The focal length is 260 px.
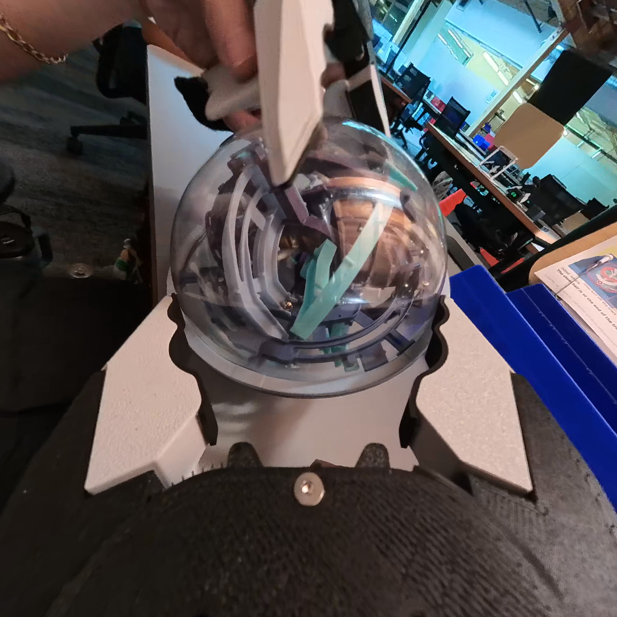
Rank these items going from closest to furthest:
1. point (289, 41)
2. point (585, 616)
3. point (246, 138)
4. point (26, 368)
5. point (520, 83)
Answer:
point (585, 616) < point (289, 41) < point (246, 138) < point (26, 368) < point (520, 83)

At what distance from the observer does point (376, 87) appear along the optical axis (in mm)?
168

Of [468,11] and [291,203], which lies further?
[468,11]

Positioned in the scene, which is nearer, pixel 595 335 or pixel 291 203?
pixel 291 203

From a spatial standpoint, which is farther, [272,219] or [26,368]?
[26,368]

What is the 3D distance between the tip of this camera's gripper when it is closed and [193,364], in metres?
0.10

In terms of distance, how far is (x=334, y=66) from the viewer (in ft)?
0.52

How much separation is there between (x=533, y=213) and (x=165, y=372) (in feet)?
6.73

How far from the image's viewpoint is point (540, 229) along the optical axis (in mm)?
1432

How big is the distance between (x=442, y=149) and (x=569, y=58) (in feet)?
2.31

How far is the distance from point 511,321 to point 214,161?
0.30 m

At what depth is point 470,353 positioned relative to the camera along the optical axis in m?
0.09

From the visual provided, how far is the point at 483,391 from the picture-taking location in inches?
2.91

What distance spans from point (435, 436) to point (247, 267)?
0.277ft

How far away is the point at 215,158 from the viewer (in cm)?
11.5

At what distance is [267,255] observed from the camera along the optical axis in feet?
0.34

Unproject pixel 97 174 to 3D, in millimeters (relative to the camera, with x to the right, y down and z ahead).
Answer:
(-917, -583, 1127)

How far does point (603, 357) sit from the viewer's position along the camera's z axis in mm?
347

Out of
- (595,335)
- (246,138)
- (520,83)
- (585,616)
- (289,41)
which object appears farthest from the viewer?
(520,83)

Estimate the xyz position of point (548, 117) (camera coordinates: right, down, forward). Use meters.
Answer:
(1.339, -1.070, 1.447)

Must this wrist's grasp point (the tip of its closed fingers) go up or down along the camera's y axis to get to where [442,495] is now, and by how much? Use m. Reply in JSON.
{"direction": "down", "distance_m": 0.050}

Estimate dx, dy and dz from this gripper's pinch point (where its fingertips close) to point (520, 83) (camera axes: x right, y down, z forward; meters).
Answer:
(4.029, -4.277, 4.776)

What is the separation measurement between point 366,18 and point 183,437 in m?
0.23

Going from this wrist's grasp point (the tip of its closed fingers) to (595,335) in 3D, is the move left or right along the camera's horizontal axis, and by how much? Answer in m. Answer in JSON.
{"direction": "right", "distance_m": 0.402}

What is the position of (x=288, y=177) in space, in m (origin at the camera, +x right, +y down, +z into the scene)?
(-0.007, -0.044, 0.087)

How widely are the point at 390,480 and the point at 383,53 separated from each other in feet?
21.05

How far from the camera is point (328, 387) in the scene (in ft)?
0.38
